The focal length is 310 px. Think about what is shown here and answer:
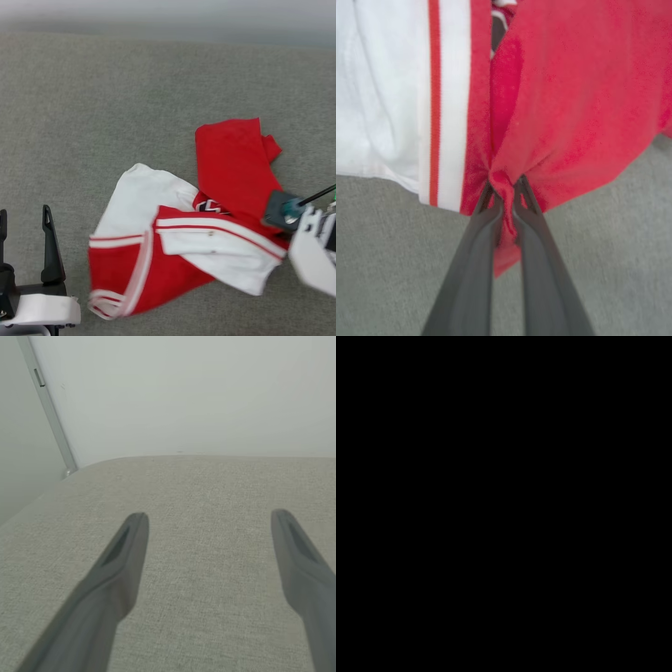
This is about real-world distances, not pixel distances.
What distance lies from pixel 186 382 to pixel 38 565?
1.427 ft

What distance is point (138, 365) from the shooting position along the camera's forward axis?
617mm

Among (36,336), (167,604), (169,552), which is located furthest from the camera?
(36,336)

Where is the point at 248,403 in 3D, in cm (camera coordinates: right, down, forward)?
(15.1, -19.2, 57.1)

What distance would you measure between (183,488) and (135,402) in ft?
1.147

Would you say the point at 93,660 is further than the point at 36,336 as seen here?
No

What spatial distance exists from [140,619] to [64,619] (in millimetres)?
171

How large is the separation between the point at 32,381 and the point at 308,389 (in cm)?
55.2

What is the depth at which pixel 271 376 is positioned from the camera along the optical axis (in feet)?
1.736

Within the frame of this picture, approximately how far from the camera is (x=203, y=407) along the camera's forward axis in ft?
2.007

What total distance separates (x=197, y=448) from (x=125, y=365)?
21.5 cm

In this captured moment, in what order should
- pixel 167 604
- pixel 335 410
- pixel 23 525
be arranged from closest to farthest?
pixel 167 604, pixel 23 525, pixel 335 410

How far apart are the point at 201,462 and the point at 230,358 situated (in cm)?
22.6

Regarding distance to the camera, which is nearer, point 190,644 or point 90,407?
point 190,644

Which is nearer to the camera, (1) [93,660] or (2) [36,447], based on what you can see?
(1) [93,660]

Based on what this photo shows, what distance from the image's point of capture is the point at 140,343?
0.591m

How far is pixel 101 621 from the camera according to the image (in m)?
0.074

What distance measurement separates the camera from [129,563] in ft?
0.288

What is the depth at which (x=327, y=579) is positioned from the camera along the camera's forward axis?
6.9 centimetres

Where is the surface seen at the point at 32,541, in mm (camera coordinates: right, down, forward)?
(-140, 39, 357)

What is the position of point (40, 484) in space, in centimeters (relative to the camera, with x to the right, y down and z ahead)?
(-27.2, -4.3, 73.0)

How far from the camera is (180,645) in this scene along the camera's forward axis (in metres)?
0.208

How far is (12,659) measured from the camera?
0.766ft
